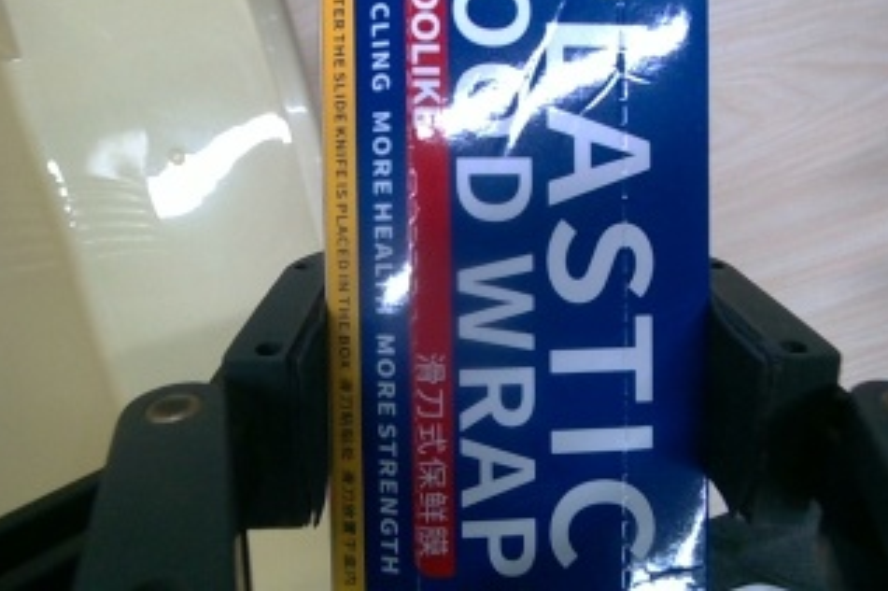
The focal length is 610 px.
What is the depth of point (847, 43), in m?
0.373
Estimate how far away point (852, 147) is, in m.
0.379
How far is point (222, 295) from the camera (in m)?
0.336
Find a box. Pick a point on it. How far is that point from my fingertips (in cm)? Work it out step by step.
Where the fingertips would meet: at (497, 295), depth ≈ 11.4 cm
Box: at (516, 65), depth ≈ 8.1 cm
Forward = object depth − fingertip depth = 8.1 − 11.4 = -3.3 cm
Right of the fingertips ≈ 0.0 cm
Down from the fingertips ≈ -3.3 cm
Distance = √(forward² + right² + down²) = √((-3.3)² + 0.0² + (-3.3)²) = 4.7 cm
